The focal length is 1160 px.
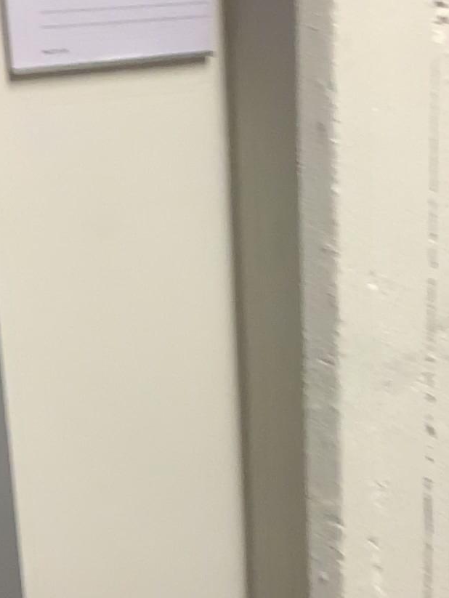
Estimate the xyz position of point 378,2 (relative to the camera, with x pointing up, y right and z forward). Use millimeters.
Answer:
(272, 141, 1062)

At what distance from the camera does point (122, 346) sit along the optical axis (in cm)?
109

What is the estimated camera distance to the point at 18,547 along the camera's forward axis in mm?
1050

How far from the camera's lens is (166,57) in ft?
3.47

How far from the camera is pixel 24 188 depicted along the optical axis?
39.1 inches

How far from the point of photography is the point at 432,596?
1.31 meters

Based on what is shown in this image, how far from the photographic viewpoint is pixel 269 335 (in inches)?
44.9

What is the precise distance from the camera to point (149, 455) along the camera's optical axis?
1.14 meters

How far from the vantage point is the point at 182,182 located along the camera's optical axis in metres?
1.10

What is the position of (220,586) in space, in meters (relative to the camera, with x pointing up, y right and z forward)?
(-0.31, 0.00, 1.25)

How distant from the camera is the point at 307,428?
3.72 ft
